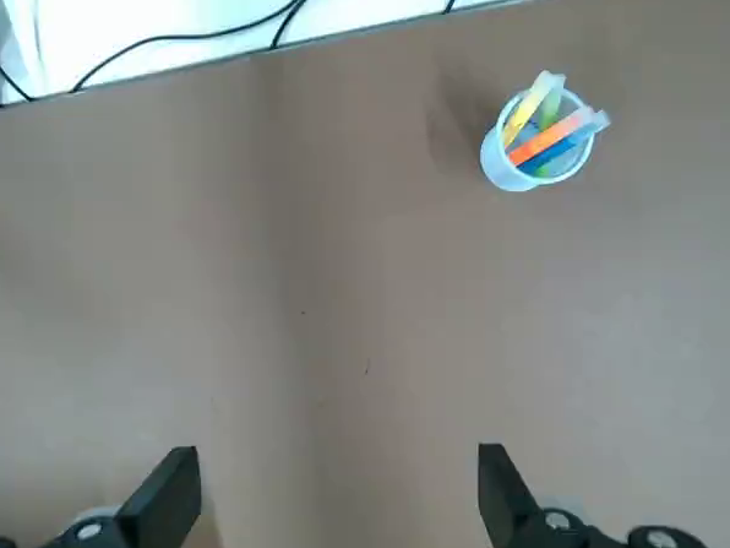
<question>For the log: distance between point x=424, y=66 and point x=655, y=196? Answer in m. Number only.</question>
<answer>0.301</answer>
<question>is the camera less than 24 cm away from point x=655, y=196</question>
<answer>No</answer>
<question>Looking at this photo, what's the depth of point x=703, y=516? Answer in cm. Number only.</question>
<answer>54.8</answer>
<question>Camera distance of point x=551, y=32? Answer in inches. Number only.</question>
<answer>20.8</answer>
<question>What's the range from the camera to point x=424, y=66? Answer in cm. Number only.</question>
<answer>53.8</answer>
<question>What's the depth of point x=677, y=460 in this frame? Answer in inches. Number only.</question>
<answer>21.5</answer>
